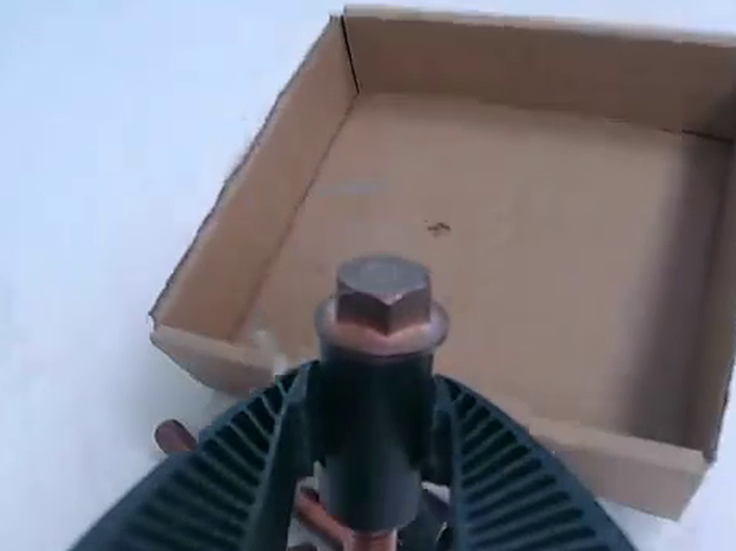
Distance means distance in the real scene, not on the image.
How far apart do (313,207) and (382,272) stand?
162mm

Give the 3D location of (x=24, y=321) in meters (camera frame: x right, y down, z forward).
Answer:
(-0.130, 0.017, 0.277)

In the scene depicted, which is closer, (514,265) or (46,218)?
(514,265)

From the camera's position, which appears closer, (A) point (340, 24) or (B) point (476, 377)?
(B) point (476, 377)

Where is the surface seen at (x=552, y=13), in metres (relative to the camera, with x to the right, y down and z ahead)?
(0.080, -0.114, 0.311)

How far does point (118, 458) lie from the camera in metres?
0.238

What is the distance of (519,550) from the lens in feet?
0.276

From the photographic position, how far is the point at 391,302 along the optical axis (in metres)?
0.106

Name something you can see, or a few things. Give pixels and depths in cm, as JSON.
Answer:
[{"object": "black sleeve", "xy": [372, 440], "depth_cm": 11.7}, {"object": "copper bolt", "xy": [380, 304], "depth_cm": 10.6}]

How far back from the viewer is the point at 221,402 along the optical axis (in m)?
0.241

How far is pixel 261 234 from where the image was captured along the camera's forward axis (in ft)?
0.820

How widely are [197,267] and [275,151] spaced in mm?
54

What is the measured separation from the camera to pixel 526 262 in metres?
0.241

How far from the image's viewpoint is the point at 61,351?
0.266m

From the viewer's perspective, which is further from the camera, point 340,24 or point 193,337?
point 340,24

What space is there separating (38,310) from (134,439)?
74 mm

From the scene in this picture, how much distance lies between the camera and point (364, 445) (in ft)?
0.386

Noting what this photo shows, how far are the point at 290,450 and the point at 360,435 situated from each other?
0.039 ft
